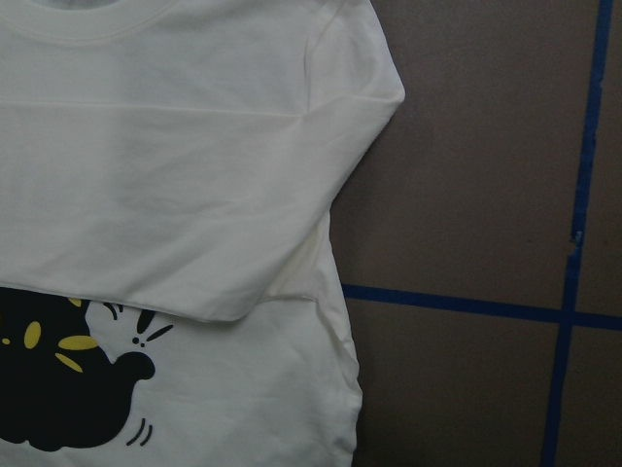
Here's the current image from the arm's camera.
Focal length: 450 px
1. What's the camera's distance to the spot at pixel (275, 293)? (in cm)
Relative to the camera, the spot at pixel (275, 293) sits at a depth of 32.3 cm.
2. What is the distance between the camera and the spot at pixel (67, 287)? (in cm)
Looking through the camera, the spot at pixel (67, 287) is about 32.4 cm away.
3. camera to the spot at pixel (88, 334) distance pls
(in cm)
The spot at pixel (88, 334) sits 32.4 cm from the camera.
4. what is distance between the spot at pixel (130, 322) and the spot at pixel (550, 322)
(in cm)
A straight line from the spot at pixel (130, 322) to the spot at pixel (550, 322) would be 30.3 cm long.
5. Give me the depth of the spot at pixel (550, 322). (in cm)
The camera is separated from the spot at pixel (550, 322) by 32.5 cm.
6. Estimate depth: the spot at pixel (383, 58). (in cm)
Judging by eye, the spot at pixel (383, 58) is 32.8 cm from the camera.
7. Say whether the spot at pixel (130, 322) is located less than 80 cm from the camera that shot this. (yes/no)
yes
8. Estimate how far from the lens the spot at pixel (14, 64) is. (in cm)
The depth of the spot at pixel (14, 64) is 33.0 cm.
